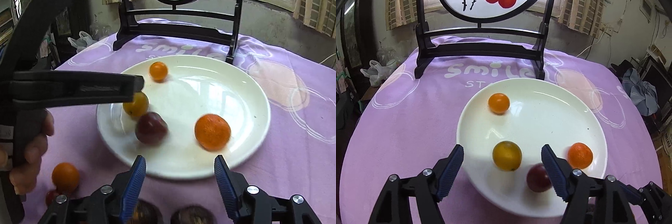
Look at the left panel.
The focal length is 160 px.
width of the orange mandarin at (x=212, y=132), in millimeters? 45
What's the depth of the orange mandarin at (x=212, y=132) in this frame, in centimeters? 17.4
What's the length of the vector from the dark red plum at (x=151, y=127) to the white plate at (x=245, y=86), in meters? 0.175
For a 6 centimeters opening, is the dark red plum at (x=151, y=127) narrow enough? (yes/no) Yes.
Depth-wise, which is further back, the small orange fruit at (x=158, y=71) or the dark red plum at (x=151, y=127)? small orange fruit
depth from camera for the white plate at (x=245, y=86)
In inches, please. 10.2
